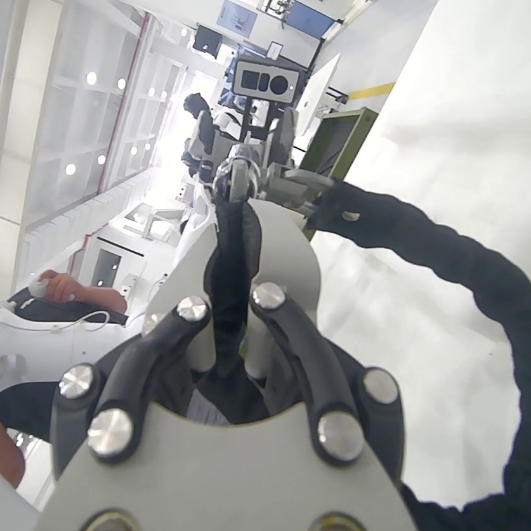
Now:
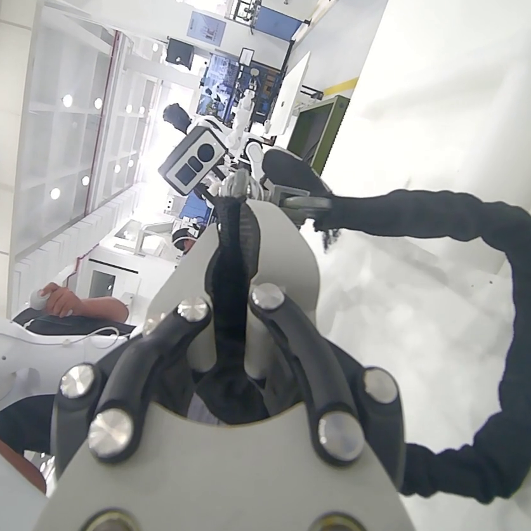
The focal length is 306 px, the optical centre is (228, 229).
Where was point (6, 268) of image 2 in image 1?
[15, 237]
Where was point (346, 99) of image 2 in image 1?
[373, 113]
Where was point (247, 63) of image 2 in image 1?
[274, 58]
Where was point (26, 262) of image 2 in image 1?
[36, 234]
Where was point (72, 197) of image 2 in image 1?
[86, 175]
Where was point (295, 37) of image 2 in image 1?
[326, 35]
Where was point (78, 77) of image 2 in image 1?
[104, 55]
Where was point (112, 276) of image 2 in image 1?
[118, 257]
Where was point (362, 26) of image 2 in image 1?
[397, 31]
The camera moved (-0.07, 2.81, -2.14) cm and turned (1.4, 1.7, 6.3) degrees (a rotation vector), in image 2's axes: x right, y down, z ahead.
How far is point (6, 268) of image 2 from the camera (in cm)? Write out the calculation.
Match in image 1: (15, 237)
Lens distortion: too large to triangulate
Estimated depth: about 392.9 cm
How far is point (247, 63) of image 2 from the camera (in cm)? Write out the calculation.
Match in image 1: (274, 58)
Lens distortion: small
With the camera's turn undone = (274, 58) rotated by (-1.4, -1.7, -6.3) degrees = (246, 65)
Parallax in y = 65 - 63 = 2 px, too small to triangulate
Estimated depth: about 489.8 cm
